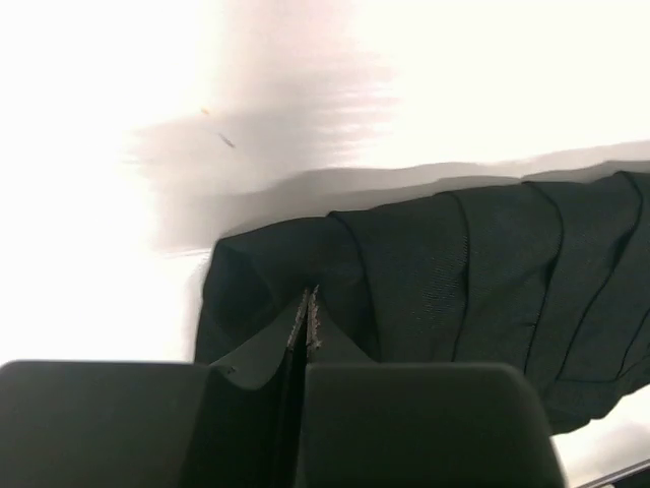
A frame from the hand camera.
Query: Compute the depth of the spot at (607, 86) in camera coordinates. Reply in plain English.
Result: Estimated at 16.9 cm.
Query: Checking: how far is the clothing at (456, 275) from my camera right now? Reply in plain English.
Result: Roughly 16.7 cm.
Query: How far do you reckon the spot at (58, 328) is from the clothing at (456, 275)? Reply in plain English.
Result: The distance is about 15.8 cm.
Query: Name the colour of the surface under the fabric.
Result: The surface is white.
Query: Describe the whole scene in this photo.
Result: A dark piece of fabric with several raised seams or pleats lies on a pale, shiny surface. The dark jaws of a gripper reach in from the bottom of the view, with their tips over the left part of the fabric. Bright light reflects off the surface, and the fabric casts a soft shadow along its upper edge.
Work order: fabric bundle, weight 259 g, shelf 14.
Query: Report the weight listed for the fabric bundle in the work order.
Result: The listed weight is 259 g.
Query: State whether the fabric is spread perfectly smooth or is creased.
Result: Creased
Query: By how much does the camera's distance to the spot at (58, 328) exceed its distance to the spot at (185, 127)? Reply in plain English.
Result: Around 2.2 cm deeper.
